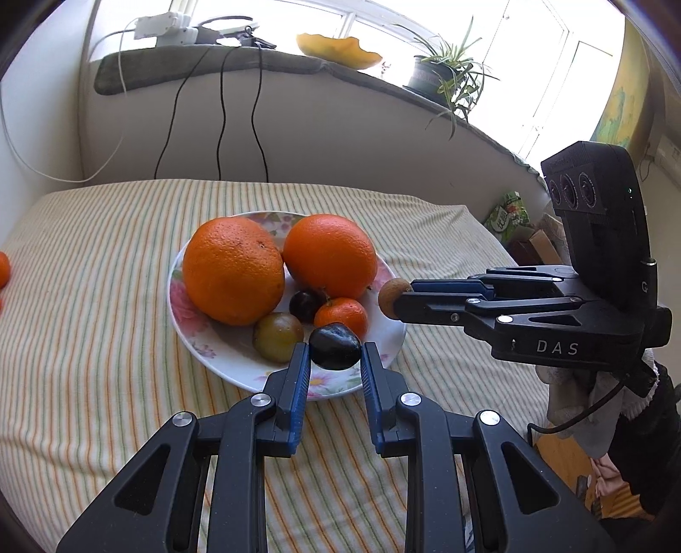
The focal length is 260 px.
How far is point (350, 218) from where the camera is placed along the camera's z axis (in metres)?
0.337

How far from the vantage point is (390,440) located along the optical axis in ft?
0.218

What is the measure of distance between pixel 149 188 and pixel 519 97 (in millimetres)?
1910

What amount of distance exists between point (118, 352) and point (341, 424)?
163 mm

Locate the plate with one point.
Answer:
[221, 348]

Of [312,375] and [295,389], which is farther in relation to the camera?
[312,375]

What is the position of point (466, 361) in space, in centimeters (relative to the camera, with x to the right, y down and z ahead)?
(12.7, 7.7, 22.4)

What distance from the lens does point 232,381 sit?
0.395ft

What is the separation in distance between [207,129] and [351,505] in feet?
1.715

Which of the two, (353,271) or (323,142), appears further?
(323,142)

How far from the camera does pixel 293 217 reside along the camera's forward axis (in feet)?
0.808

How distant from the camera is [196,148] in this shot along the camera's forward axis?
374mm

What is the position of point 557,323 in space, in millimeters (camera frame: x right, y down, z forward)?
(96, 18, 83)

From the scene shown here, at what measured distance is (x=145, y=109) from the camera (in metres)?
0.281

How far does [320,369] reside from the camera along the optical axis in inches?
6.20

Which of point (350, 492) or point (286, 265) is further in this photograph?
point (286, 265)

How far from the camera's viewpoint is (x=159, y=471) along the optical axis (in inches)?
1.77

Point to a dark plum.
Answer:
(334,352)

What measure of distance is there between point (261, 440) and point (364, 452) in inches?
4.26
